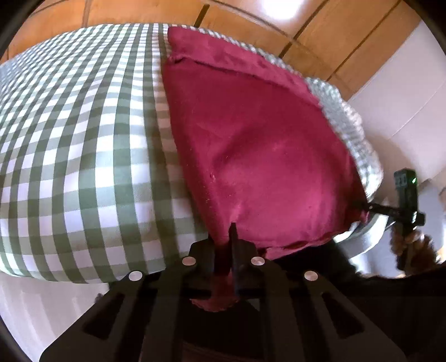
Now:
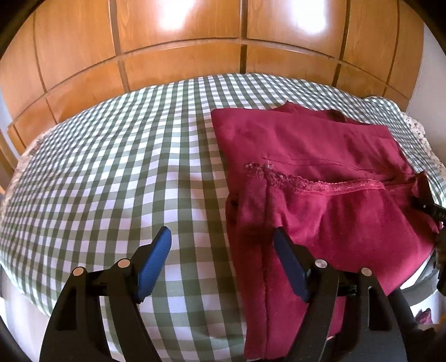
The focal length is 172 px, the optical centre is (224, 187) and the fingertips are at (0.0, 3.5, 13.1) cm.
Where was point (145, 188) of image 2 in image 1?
[84, 100]
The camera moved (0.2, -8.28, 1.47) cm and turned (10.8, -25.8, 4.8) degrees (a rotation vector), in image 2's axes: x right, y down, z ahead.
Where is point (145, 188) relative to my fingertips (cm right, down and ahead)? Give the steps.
Match in image 1: (84, 100)
Lens distortion: too large to triangulate
Estimated depth ≈ 20.9 cm
Right of the camera ≈ -10.3 cm
Down from the camera ≈ 0.1 cm
Offset = (right, down, depth) - fingertips = (-10.3, 0.1, 20.9) - (0.0, 3.5, 13.1) = (-10.3, -3.4, 7.8) cm
If I closed now, would that point be between the fingertips? no
